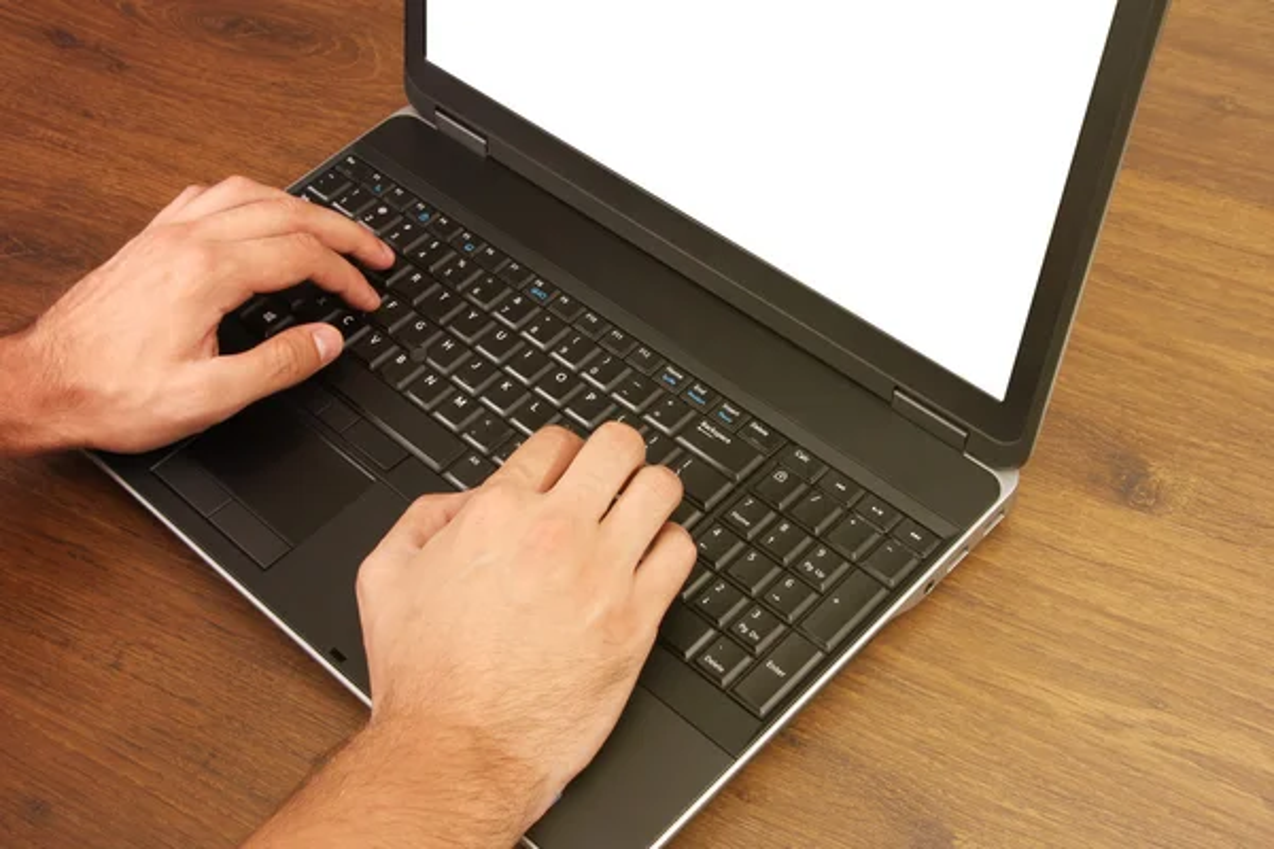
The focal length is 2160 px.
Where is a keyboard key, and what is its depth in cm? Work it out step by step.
Location: (393, 412)
Opposite edges: (330, 366), (455, 457)
Size in the image = sqrt((455 - 330)**2 + (457 - 366)**2) = 155 px
Real size ~ 7.0 cm
Distance from the camera = focal length * real size / size in the image = 2160 * 7.0 / 155 = 97.5 cm
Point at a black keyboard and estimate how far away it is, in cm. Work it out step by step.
Location: (591, 374)
Opposite edges: (304, 196), (871, 616)
Size in the image = sqrt((871 - 304)**2 + (616 - 196)**2) = 706 px
Real size ~ 31.4 cm
Distance from the camera = focal length * real size / size in the image = 2160 * 31.4 / 706 = 96.1 cm
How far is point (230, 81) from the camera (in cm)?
116.2
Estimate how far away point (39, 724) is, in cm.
90.5
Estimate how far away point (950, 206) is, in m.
0.885
